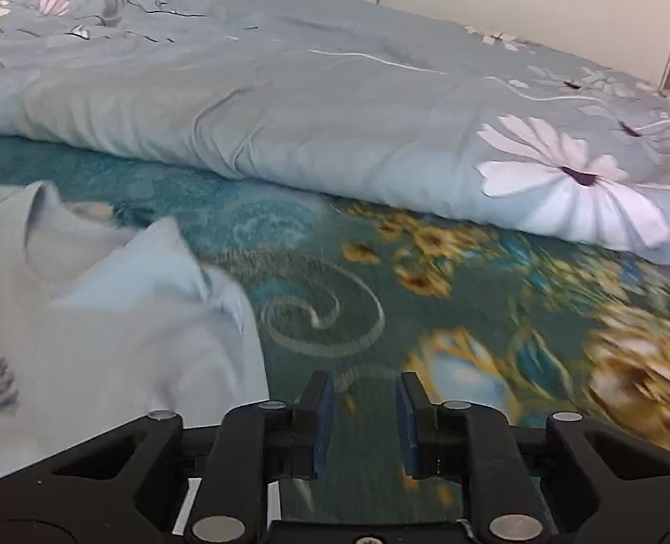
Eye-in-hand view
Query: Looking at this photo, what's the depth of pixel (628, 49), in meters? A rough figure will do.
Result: 1.39
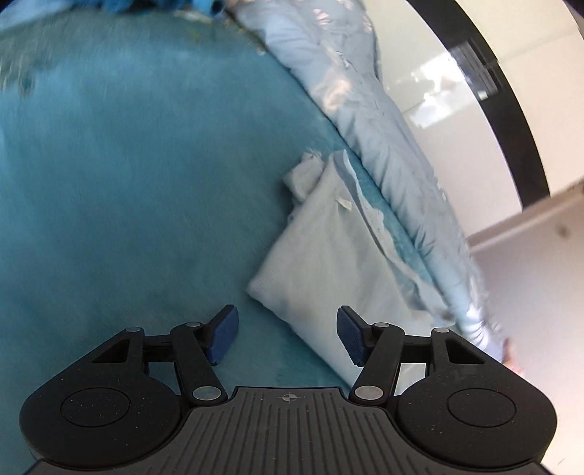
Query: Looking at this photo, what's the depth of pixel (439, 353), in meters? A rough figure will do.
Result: 0.07
